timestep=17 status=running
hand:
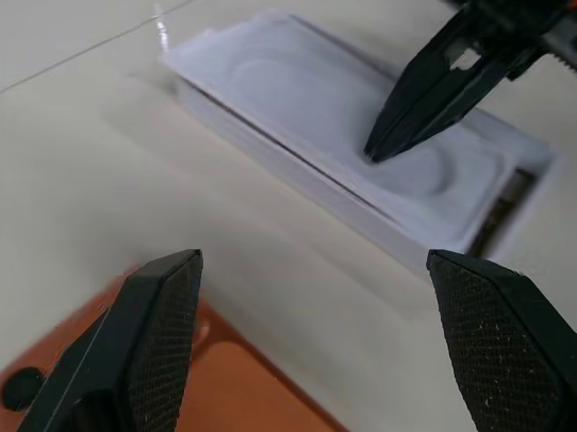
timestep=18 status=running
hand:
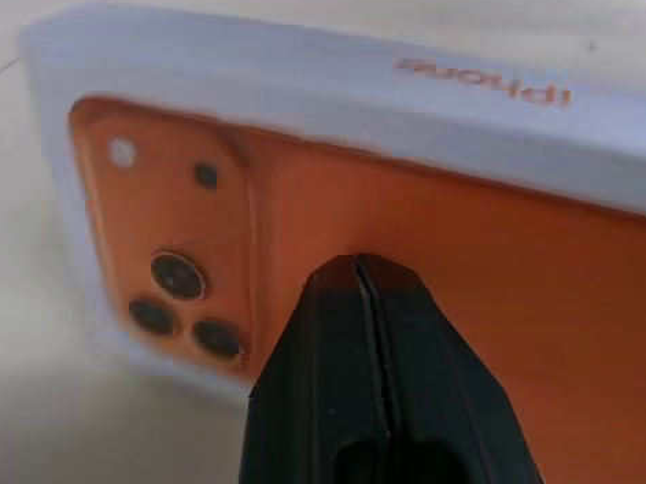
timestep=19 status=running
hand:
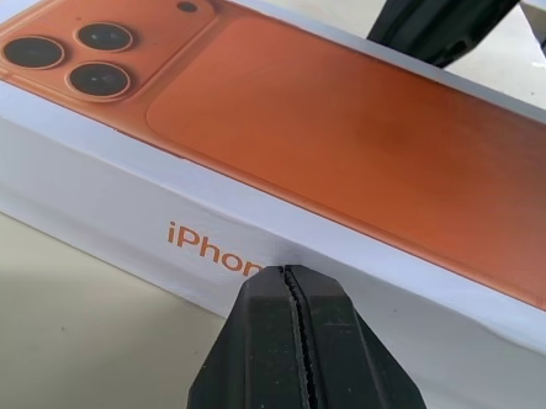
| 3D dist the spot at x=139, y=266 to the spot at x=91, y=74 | 5.0 cm |
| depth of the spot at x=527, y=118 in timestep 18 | 8.5 cm |
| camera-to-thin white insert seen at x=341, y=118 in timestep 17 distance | 22.2 cm |
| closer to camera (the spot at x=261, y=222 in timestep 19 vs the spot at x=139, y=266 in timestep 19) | the spot at x=261, y=222 in timestep 19 |
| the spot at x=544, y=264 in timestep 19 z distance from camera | 10.4 cm |
